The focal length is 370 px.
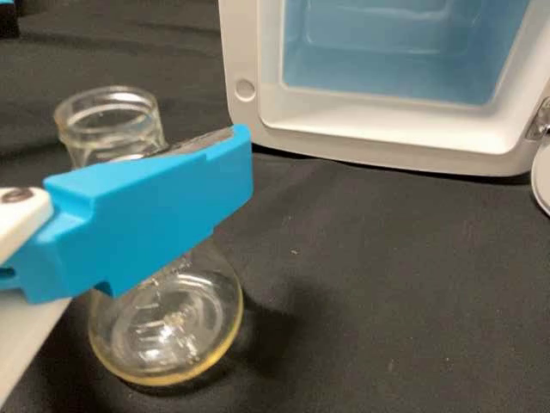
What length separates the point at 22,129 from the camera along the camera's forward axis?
39.3 cm

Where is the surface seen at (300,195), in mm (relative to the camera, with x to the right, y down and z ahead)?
(24, -9, 313)

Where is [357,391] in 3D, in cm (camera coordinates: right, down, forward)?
(4.5, 9.6, 19.6)

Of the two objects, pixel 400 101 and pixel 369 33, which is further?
pixel 369 33

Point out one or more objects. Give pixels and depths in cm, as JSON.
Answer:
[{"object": "flask", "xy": [162, 323], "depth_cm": 19.8}]

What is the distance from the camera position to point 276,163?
346 millimetres

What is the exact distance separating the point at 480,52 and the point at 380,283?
30.8 cm

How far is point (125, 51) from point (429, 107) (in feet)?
1.417

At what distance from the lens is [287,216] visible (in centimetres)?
29.5

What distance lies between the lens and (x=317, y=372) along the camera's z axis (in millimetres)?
204

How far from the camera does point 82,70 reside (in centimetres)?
50.3

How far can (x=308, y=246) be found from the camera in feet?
0.888

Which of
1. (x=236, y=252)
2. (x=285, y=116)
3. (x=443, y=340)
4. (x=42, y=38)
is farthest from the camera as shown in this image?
(x=42, y=38)

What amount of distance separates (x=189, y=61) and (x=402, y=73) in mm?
285

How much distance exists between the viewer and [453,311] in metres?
0.231

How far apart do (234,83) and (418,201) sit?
0.597 feet

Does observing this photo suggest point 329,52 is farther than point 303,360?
Yes

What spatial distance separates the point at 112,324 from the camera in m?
0.197
